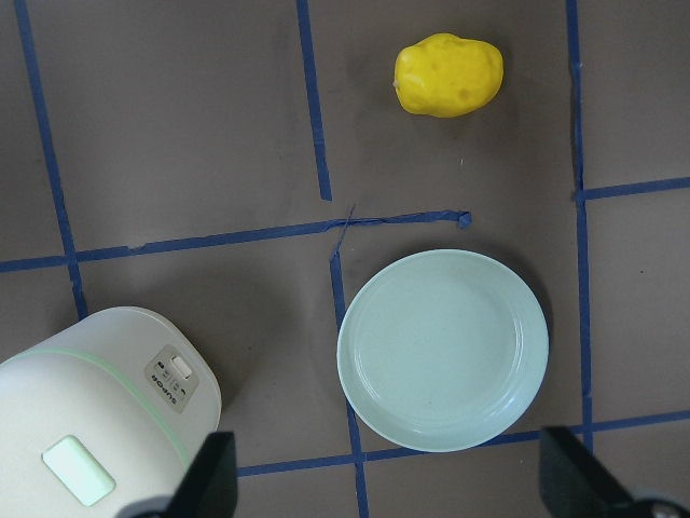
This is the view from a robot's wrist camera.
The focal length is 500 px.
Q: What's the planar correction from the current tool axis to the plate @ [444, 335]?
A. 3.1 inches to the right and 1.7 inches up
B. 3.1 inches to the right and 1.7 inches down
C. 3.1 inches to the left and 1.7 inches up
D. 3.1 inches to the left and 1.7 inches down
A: B.
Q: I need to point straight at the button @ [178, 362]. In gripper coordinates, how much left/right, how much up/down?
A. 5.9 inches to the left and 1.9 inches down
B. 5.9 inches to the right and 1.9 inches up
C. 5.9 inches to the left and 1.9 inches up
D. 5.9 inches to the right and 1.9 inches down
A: A.
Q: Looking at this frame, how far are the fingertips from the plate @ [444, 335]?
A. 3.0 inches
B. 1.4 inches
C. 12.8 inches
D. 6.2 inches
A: C.
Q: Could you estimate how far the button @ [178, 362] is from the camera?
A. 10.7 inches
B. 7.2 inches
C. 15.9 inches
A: C.
